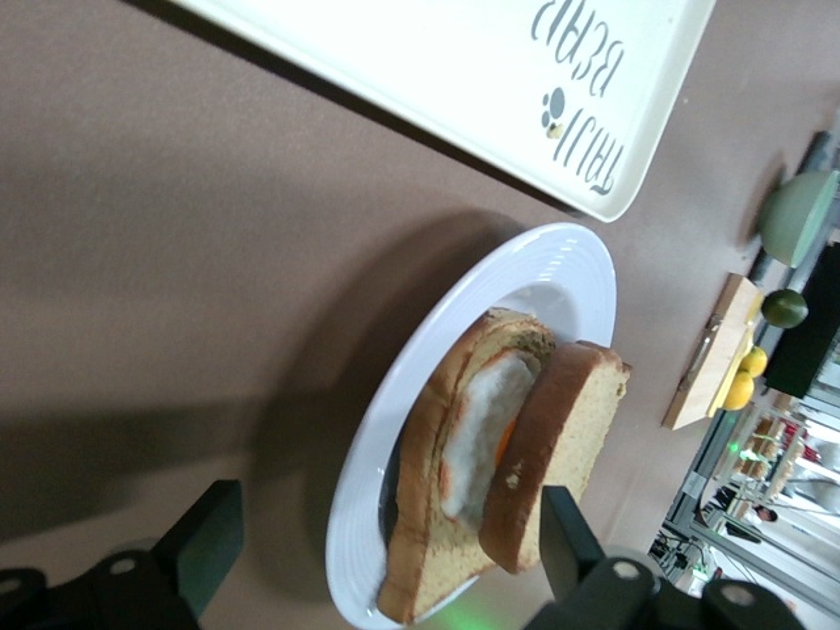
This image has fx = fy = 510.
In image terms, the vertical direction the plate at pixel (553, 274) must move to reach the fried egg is down.
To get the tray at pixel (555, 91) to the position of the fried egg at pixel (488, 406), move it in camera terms 3 cm to the left, 14 cm down and 1 cm back.
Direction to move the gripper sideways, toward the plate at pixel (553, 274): right.
